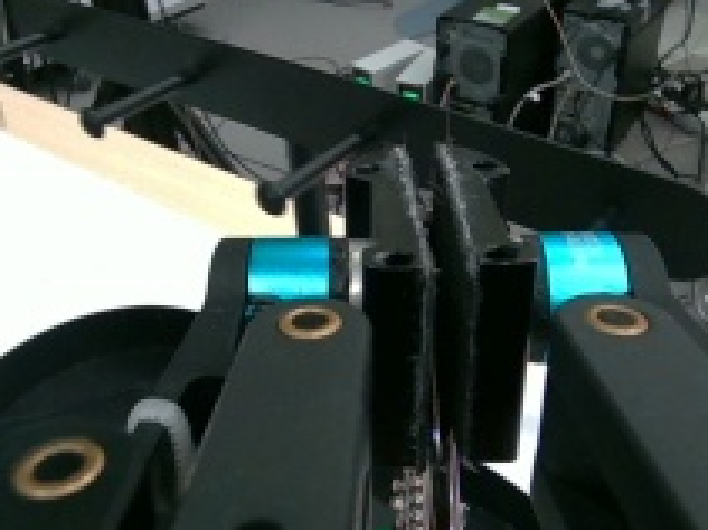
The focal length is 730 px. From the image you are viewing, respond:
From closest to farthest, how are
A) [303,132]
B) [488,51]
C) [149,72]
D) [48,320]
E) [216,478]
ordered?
[216,478] < [303,132] < [149,72] < [48,320] < [488,51]

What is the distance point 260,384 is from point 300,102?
15.0cm

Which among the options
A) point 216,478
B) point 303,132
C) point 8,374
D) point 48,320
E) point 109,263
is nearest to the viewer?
point 216,478

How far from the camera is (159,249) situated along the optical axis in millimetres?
453

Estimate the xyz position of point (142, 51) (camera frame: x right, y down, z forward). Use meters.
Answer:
(-0.068, -0.068, 0.232)

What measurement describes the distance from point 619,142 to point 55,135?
1398 millimetres

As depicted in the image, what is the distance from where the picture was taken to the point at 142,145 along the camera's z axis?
23.03 inches

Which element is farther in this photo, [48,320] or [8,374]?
[48,320]

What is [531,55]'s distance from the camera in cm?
151.2

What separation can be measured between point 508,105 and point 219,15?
4.413 ft

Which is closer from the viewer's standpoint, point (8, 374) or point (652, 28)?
point (8, 374)

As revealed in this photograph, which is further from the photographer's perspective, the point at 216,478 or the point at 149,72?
the point at 149,72

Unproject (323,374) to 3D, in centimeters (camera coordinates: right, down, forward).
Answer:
(-0.3, 1.0, 6.7)

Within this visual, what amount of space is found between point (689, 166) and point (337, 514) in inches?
69.57

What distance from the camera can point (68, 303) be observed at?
42.0cm

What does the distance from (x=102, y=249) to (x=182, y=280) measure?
68 mm

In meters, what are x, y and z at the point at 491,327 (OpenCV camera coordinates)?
(0.016, 0.007, 0.085)

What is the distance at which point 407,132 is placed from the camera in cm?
18.7

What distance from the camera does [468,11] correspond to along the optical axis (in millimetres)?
1485

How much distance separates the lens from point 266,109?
0.692 feet

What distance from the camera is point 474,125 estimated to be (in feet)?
0.58

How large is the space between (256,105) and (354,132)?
0.114 feet

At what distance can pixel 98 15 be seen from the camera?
0.24m
